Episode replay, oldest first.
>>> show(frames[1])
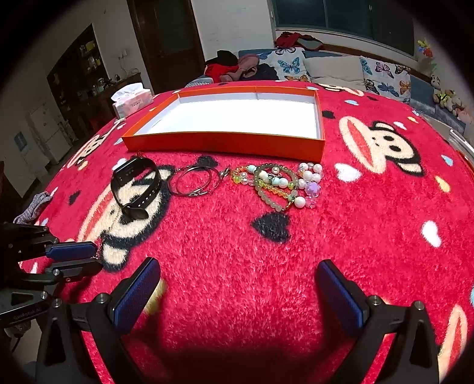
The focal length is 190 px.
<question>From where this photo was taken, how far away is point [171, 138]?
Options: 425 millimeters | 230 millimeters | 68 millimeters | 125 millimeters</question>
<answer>230 millimeters</answer>
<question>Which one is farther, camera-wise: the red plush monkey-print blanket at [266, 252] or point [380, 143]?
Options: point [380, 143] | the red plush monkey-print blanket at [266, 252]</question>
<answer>point [380, 143]</answer>
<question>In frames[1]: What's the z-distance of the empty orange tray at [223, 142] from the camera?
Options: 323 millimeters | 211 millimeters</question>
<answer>211 millimeters</answer>
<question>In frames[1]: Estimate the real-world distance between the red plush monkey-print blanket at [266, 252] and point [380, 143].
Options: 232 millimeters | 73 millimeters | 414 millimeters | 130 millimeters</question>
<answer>232 millimeters</answer>
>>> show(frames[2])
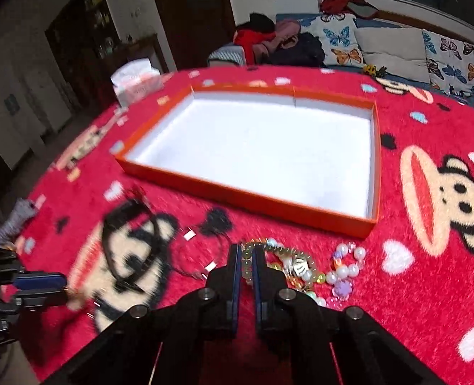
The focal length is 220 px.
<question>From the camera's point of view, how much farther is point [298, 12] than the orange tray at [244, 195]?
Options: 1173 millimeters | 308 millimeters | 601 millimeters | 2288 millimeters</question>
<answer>1173 millimeters</answer>
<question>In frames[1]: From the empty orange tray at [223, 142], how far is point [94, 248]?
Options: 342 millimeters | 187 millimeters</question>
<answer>187 millimeters</answer>
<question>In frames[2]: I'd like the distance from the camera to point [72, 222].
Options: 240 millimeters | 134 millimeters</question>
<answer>240 millimeters</answer>
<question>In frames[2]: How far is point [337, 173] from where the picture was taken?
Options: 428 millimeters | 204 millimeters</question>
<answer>204 millimeters</answer>
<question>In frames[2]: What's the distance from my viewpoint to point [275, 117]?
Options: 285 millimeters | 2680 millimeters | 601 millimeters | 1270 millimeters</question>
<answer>285 millimeters</answer>
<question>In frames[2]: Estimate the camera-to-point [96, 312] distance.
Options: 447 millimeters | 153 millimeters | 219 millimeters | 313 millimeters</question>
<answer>153 millimeters</answer>
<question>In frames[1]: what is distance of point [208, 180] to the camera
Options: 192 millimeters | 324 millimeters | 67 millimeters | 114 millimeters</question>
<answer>192 millimeters</answer>
